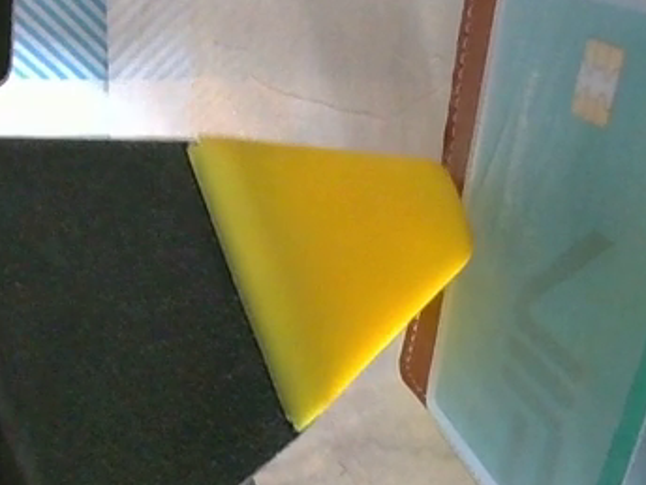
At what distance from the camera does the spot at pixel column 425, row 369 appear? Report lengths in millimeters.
Roughly 170 mm

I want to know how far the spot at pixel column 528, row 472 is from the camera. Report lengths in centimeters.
Roughly 12.4 cm

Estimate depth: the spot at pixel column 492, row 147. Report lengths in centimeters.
Roughly 12.8 cm

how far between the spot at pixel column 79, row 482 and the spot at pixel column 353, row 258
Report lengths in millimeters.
Roughly 43 mm

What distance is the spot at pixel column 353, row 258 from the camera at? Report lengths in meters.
Roughly 0.099 m

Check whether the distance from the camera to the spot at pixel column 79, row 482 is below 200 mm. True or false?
True

